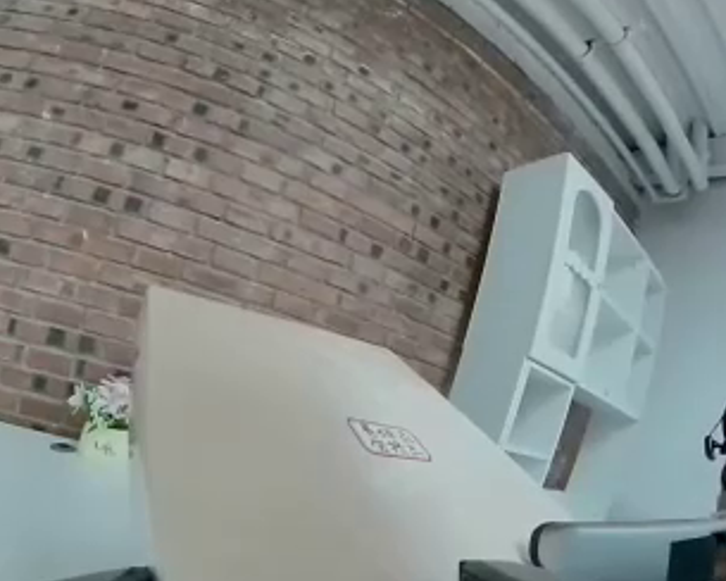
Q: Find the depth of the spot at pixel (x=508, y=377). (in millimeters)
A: 962 millimeters.
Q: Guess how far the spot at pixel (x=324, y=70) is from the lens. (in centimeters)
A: 103.8 centimeters.
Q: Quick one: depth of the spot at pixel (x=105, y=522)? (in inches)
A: 15.0 inches.
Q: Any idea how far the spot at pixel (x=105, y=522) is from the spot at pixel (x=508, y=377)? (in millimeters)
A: 995 millimeters.
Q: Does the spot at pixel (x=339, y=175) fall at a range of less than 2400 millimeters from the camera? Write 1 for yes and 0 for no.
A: 1
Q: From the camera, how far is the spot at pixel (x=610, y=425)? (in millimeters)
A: 1482 millimeters.
